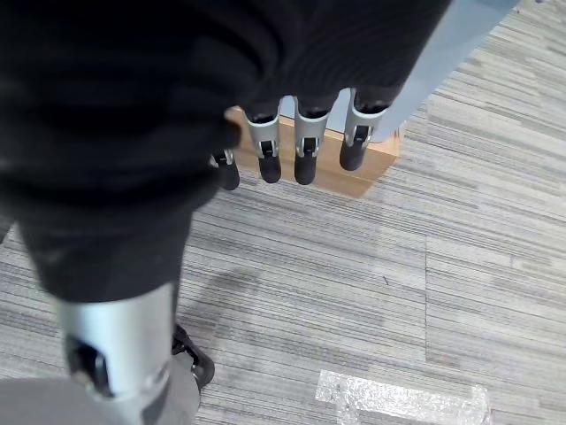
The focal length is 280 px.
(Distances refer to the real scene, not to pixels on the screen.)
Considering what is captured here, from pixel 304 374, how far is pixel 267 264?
22.8cm

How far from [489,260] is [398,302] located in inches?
11.43

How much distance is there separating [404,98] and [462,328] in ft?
1.68

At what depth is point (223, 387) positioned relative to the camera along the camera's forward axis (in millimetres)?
514

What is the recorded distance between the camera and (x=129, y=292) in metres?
0.06

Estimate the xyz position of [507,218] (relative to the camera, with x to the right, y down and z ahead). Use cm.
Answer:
(65.9, -2.6, 76.1)

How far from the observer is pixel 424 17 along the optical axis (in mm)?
63

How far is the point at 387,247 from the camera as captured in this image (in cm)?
67.2

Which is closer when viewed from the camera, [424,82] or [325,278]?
[424,82]

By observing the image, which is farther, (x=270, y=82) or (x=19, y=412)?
(x=19, y=412)

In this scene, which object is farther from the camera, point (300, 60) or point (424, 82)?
point (424, 82)

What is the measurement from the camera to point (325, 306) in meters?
0.59

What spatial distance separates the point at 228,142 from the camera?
0.06 metres

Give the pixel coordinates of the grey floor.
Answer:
[354,292]

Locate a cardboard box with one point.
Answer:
(354, 177)

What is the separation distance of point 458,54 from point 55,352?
70.7 cm

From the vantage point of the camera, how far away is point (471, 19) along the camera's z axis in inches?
12.25

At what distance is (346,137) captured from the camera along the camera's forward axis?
0.515 feet

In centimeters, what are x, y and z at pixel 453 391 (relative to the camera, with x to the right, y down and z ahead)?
(37.8, 33.3, 56.4)
